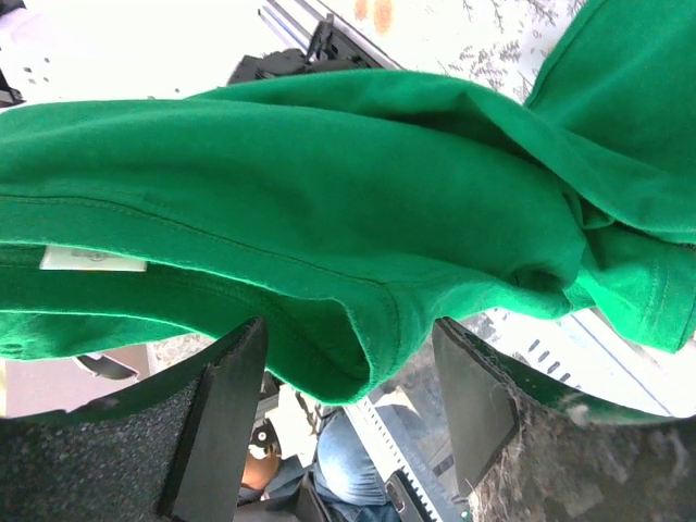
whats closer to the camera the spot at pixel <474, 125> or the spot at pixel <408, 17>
the spot at pixel <474, 125>

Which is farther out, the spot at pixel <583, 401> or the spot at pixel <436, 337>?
the spot at pixel <436, 337>

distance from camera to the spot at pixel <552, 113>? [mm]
256 millimeters

